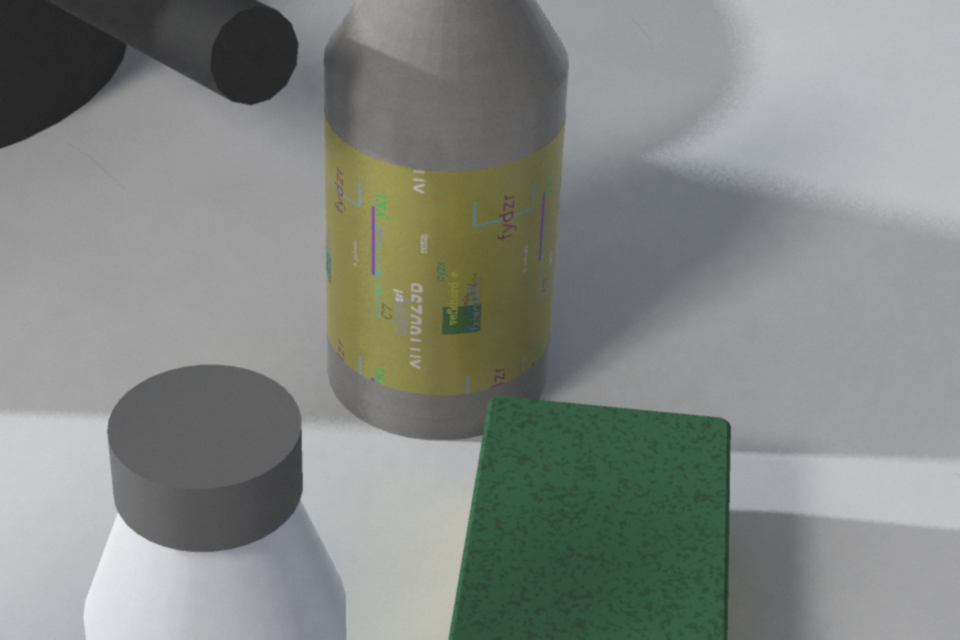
<question>Quick one: depth of point x=834, y=218?</question>
<answer>The picture puts point x=834, y=218 at a depth of 0.598 m.</answer>
<question>Point x=886, y=137 closer than point x=434, y=98?</question>
<answer>No.</answer>
<question>Would point x=533, y=28 be farther from the viewpoint than point x=83, y=98?</question>
<answer>No.</answer>
<question>If I'm looking through this camera, how far away is point x=310, y=326?</question>
<answer>The depth of point x=310, y=326 is 0.546 m.</answer>
<question>Guess how far point x=605, y=174 is from the lens.</question>
<answer>The range from the camera to point x=605, y=174 is 0.612 m.</answer>
